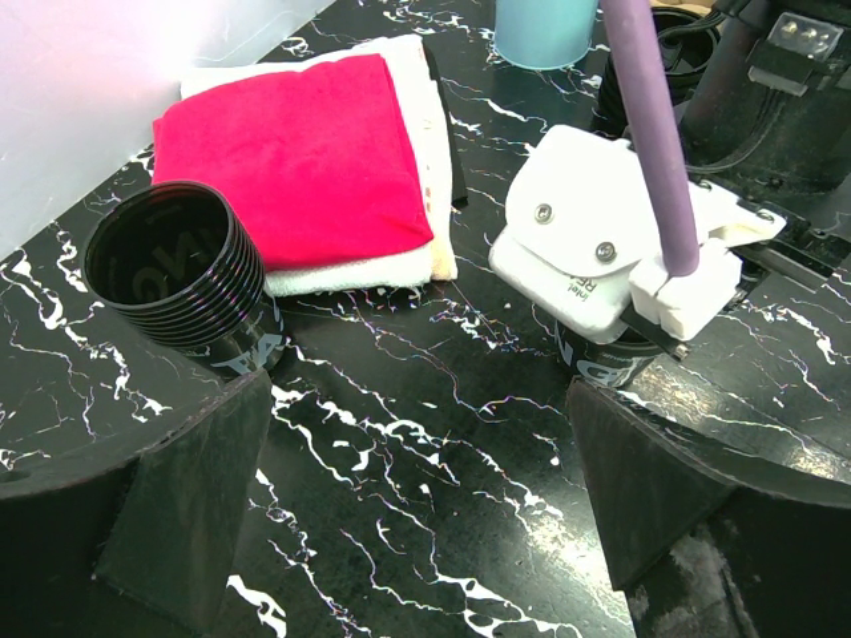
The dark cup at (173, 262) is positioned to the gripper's left.
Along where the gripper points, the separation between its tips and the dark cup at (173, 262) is 17.4cm.
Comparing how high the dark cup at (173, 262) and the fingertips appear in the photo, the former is higher.
